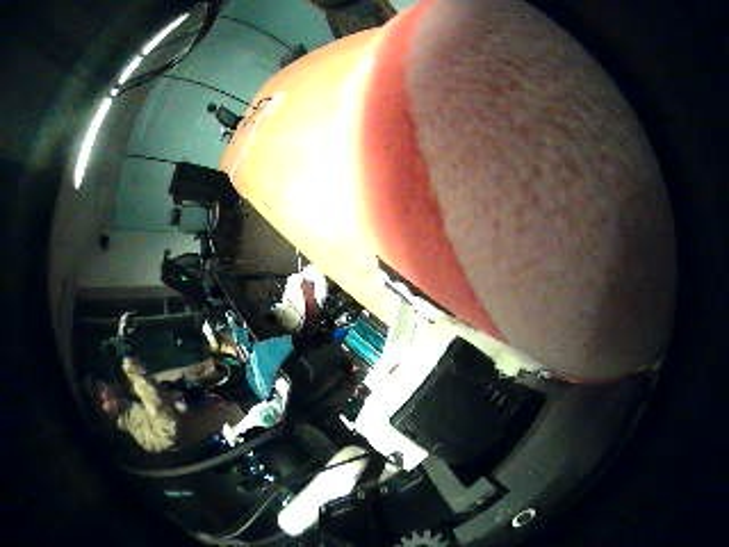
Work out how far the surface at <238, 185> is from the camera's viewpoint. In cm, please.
93.6 cm

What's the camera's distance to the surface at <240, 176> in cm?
93.2 cm

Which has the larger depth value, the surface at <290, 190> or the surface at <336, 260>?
The surface at <290, 190>

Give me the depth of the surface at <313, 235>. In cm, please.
51.9 cm

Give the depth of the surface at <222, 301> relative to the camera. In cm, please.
63.3 cm

